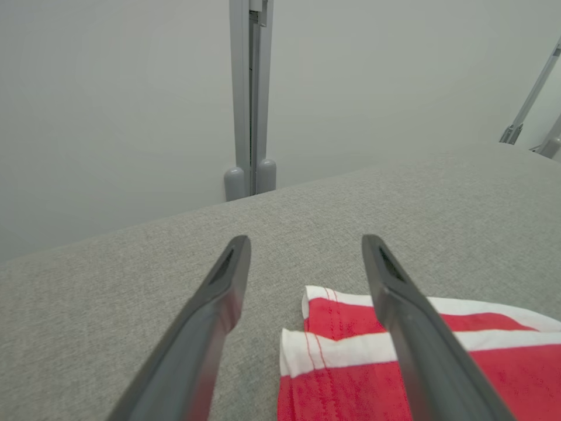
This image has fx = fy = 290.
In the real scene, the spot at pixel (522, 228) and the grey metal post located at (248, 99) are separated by 43.7 cm, point to point.
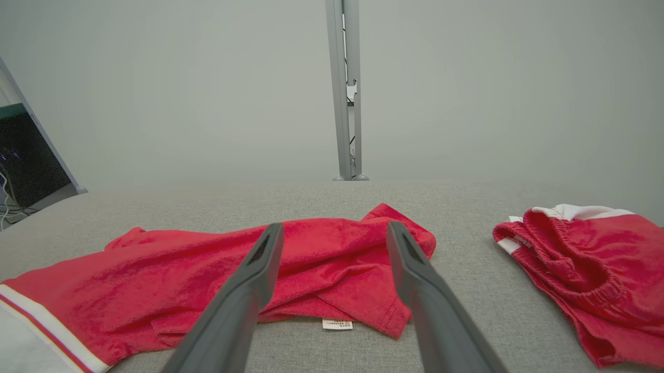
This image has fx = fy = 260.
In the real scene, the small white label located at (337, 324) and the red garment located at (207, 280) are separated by 12.1 cm, point to point.
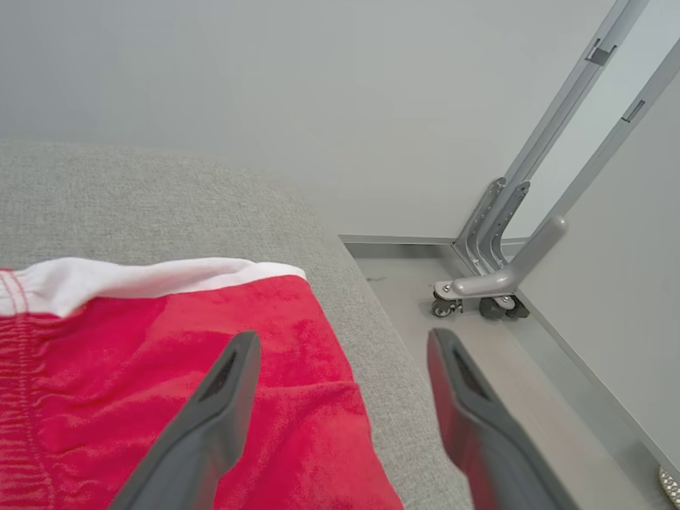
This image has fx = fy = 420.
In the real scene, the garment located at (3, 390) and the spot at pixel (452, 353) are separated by 12.0 cm, point to point.
